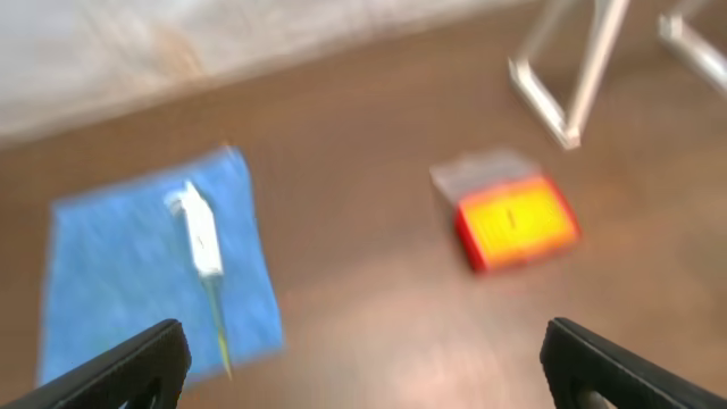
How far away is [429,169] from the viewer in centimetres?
54.6

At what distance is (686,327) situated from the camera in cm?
42.2

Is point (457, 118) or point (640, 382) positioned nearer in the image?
point (640, 382)

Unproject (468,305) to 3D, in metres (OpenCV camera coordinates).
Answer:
(0.138, 0.121, 0.450)

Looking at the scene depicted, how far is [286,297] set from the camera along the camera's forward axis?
1.535 ft

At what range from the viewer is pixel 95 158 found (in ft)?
1.950

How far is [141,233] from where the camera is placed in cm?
52.2

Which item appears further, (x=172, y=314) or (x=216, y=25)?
(x=216, y=25)

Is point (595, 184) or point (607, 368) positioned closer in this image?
point (607, 368)

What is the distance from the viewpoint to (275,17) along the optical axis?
620 millimetres

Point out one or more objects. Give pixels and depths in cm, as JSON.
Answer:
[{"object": "pipette", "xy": [203, 232], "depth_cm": 48.3}, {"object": "blue cloth", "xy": [102, 261], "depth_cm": 50.3}]

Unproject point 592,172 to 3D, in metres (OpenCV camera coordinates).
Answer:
(0.340, -0.049, 0.526)

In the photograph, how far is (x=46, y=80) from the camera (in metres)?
0.587

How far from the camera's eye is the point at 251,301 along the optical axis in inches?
18.31

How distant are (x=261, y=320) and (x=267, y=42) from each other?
0.478 meters

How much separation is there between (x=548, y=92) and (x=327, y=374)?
0.546m

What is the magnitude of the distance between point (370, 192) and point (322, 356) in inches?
9.03

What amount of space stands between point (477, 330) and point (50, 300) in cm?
55.0
